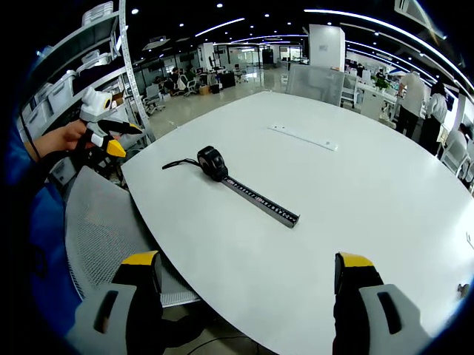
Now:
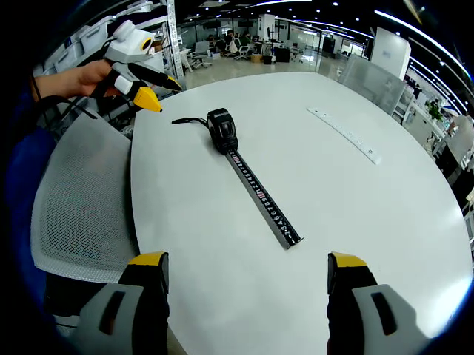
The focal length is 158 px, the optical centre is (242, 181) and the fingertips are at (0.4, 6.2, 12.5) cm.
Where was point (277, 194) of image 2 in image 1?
[270, 196]
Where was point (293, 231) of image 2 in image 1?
[291, 214]
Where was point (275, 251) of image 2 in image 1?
[281, 234]
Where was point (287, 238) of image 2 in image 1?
[289, 219]
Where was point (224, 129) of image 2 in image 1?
[217, 162]
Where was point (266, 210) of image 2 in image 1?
[267, 208]
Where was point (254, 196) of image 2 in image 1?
[255, 202]
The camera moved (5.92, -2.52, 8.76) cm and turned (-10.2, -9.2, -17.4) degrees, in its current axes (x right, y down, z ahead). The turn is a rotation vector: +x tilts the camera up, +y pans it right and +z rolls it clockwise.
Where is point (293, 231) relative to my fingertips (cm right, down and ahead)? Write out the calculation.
In image 1: (291, 214)
Lens distortion: small
Without the rotation = (291, 214) rotated by (10.2, 9.2, 17.4) degrees = (310, 204)
Parallax in y = 204 - 231 = -27 px
Pixels from centre = 204 - 181 = 23 px
Depth = (focal length * move down - pixels from centre * move ahead) / parallax = (158 * (-2.52) - 23 * 8.76) / (-27) = (-398.16 - 201.48) / (-27) = -599.64 / (-27) = 22.2 cm
Right of the camera ≈ 7.7 cm
Down from the camera ≈ 7.7 cm
From the fingertips = (right, down, depth) - fingertips = (7.7, 7.7, 22.2) - (0.4, 6.2, 12.5) = (7.3, 1.5, 9.7) cm
Between the fingers? no
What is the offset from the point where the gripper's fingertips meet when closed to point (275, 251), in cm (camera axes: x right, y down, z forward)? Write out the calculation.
In image 1: (281, 234)
Lens distortion: small
Without the rotation = (281, 234) rotated by (10.2, 9.2, 17.4) degrees = (292, 219)
Parallax in y = 219 - 251 = -32 px
Pixels from centre = 219 - 181 = 38 px
Depth = (focal length * move down - pixels from centre * move ahead) / parallax = (158 * (-2.52) - 38 * 8.76) / (-32) = (-398.16 - 332.88) / (-32) = -731.04 / (-32) = 22.8 cm
Right of the camera ≈ 5.1 cm
Down from the camera ≈ 11.2 cm
From the fingertips = (right, down, depth) - fingertips = (5.1, 11.2, 22.8) - (0.4, 6.2, 12.5) = (4.7, 5.0, 10.3) cm
Between the fingers? no
